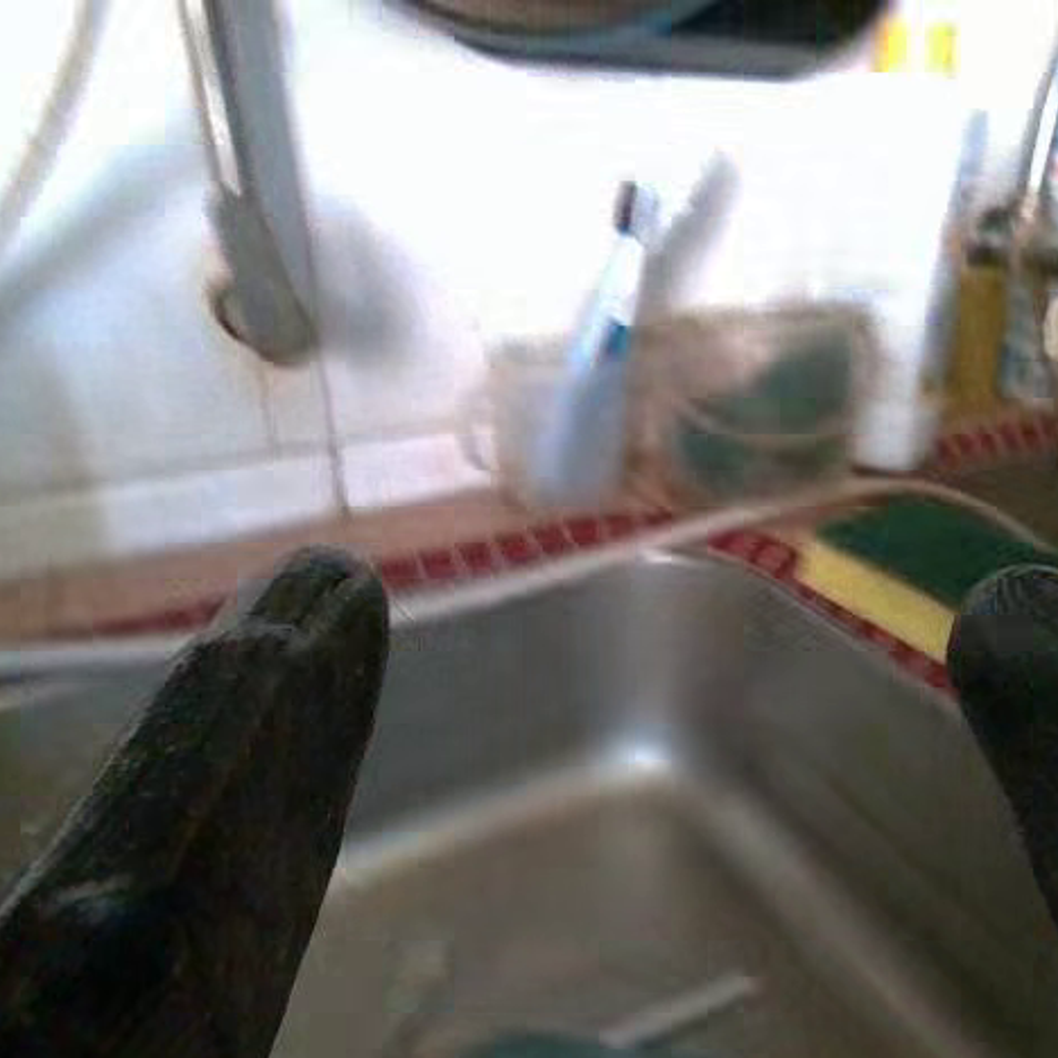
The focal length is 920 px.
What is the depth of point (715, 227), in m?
0.508
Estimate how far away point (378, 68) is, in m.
0.398
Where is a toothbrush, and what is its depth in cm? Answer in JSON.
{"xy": [582, 435], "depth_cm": 44.7}
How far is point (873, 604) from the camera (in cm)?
36.6
